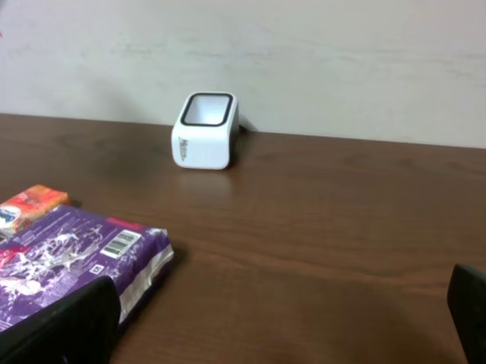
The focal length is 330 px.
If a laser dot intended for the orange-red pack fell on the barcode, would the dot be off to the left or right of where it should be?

right

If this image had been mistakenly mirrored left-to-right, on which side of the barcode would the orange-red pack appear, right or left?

right

